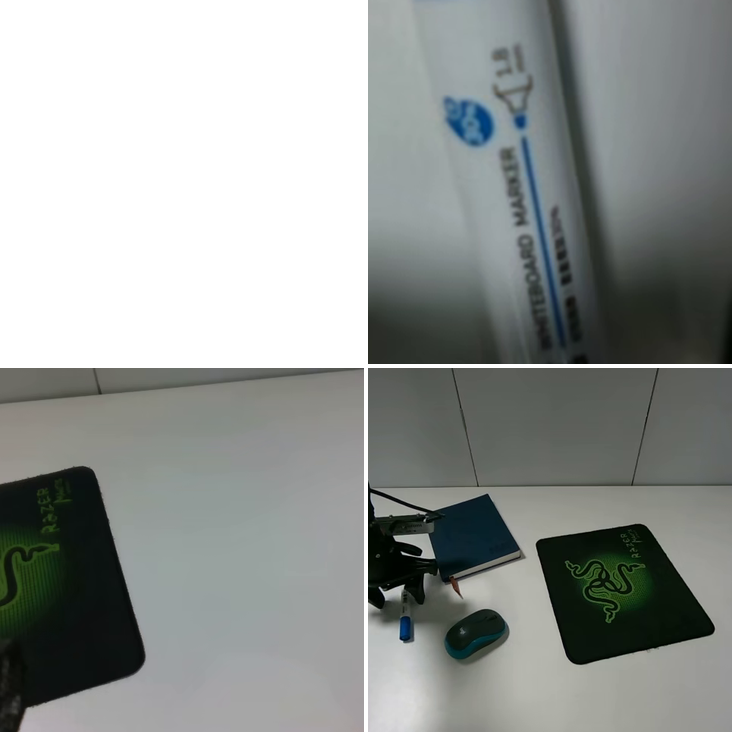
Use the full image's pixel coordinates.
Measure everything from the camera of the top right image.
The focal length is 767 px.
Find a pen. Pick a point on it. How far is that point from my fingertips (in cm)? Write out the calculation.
Where the fingertips would meet: at (495, 347), depth ≈ 12.4 cm
Pen: at (525, 195), depth ≈ 9.3 cm
Forward = object depth - fingertip depth = 9.3 - 12.4 = -3.1 cm
Right of the fingertips ≈ 0.3 cm
Down from the fingertips ≈ -2.6 cm
Straight-line distance = sqrt(forward^2 + right^2 + down^2) = sqrt((-3.1)^2 + 0.3^2 + (-2.6)^2) = 4.1 cm
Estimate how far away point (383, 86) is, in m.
0.103
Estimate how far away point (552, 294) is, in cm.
9.9
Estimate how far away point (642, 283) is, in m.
0.116
